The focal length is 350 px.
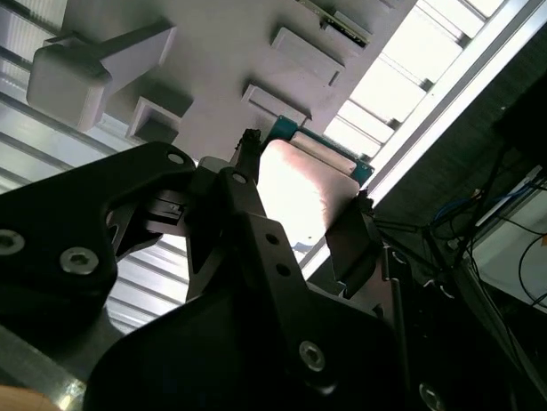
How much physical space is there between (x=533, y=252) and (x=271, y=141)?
1.489 metres

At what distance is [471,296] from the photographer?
1046 millimetres

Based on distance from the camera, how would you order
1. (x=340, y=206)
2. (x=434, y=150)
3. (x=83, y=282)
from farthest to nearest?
(x=434, y=150), (x=340, y=206), (x=83, y=282)

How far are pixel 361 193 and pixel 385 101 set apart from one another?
18.2cm

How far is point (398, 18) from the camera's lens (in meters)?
0.256

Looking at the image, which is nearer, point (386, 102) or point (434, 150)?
point (386, 102)

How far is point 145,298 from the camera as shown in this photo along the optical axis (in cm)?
44.2

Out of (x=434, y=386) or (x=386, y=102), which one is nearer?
(x=434, y=386)

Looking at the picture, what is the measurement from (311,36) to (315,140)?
166 millimetres

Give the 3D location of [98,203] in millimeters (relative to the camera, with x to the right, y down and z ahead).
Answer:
(-39, 0, 79)

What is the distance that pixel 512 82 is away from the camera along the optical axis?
1.075 m

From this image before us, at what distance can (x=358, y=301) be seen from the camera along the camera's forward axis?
4.36 inches

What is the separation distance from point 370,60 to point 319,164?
17.8 cm

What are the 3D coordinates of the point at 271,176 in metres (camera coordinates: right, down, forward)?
(-0.001, -0.011, 0.137)

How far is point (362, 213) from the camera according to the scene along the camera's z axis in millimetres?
139

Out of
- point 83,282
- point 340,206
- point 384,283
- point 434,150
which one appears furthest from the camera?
point 434,150

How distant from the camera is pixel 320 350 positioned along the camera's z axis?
0.209 feet

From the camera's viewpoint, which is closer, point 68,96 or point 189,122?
point 68,96

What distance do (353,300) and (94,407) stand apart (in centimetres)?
8.4

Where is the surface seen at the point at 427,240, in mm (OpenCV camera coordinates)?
(540, 124, 1231)

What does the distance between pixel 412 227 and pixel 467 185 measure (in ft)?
0.811

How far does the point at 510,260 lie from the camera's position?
129.3 centimetres

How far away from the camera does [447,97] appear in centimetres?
29.3
